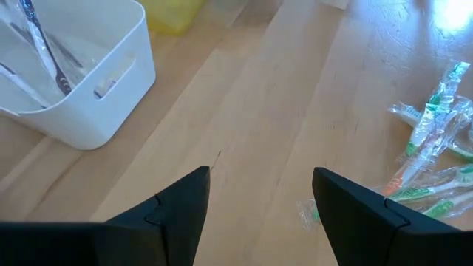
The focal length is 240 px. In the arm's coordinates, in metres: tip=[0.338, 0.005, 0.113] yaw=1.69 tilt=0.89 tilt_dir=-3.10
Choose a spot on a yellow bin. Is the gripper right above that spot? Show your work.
Yellow bin: pixel (171, 14)
Where the gripper would land: (237, 226)
Error right in the picture ≈ -0.088 m
Error up in the picture ≈ 0.249 m
Picture right, in the arm's axes = (cos(yaw), sin(yaw)) = (cos(1.69), sin(1.69)) = (-0.119, 0.993)
Picture up, in the arm's axes = (-sin(yaw), cos(yaw)) = (-0.993, -0.119)
Move = error right × picture right + error up × picture up = -0.088 × (-0.119, 0.993) + 0.249 × (-0.993, -0.119) = (-0.237, -0.117) m
Target = tip + move = (0.338, 0.005) + (-0.237, -0.117) = (0.101, -0.112) m
Length of the move = √((-0.237)² + (-0.117)²) = 0.264 m
Lined up (within 0.02 m)? 0.264 ≥ 0.02, so no
